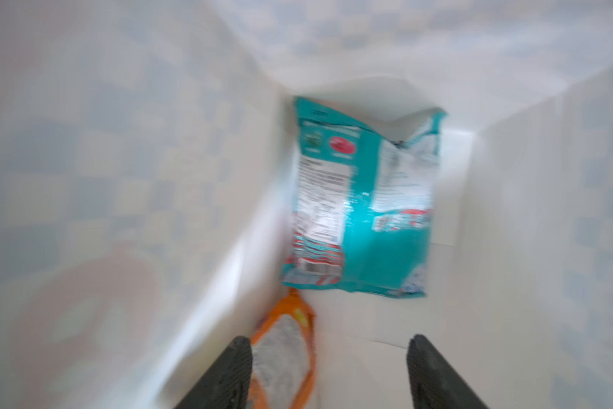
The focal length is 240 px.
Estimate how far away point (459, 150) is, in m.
0.20
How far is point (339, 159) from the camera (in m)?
0.17
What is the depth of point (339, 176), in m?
0.17
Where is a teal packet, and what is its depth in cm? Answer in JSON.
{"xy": [365, 178], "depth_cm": 17.3}
